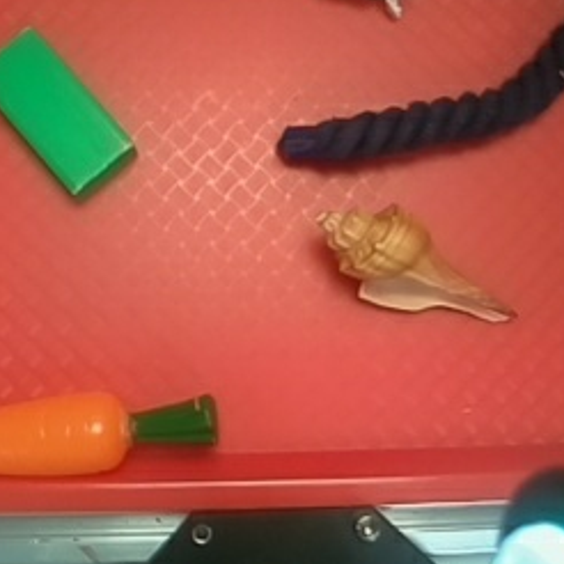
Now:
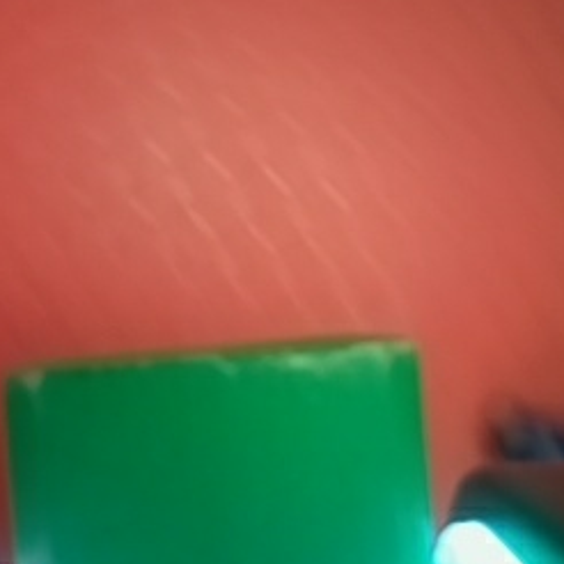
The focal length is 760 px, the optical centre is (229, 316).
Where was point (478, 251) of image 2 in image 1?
[245, 57]
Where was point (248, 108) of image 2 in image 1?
[115, 22]
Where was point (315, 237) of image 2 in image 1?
[162, 72]
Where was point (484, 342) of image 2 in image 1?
[262, 100]
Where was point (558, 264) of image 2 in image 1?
[290, 53]
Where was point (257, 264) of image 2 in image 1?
[138, 91]
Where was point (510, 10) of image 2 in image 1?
out of view
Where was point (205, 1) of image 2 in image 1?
out of view
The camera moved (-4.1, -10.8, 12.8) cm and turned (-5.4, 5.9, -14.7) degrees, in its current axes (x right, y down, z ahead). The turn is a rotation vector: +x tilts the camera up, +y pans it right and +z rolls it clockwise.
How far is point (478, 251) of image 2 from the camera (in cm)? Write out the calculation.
Same point in image 1: (245, 57)
Lens distortion: small
Without the rotation = (245, 57) rotated by (5.4, -5.9, 14.7) degrees = (244, -22)
Shift in y = -22 - 251 = -273 px
Pixels from centre = -22 - 316 = -338 px
Depth = (focal length · move down - pixels from centre · move ahead) / shift = (760 · (-10.8) - (-338) · 12.8) / (-273) = (-8208 - (-4326.4)) / (-273) = -3881.6 / (-273) = 14.2 cm
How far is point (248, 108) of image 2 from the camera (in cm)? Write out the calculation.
Same point in image 1: (115, 22)
Lens distortion: small
Without the rotation = (115, 22) rotated by (5.4, -5.9, 14.7) degrees = (121, -100)
Shift in y = -100 - 108 = -208 px
Pixels from centre = -100 - 316 = -416 px
Depth = (focal length · move down - pixels from centre · move ahead) / shift = (760 · (-10.8) - (-416) · 12.8) / (-208) = (-8208 - (-5324.8)) / (-208) = -2883.2 / (-208) = 13.9 cm
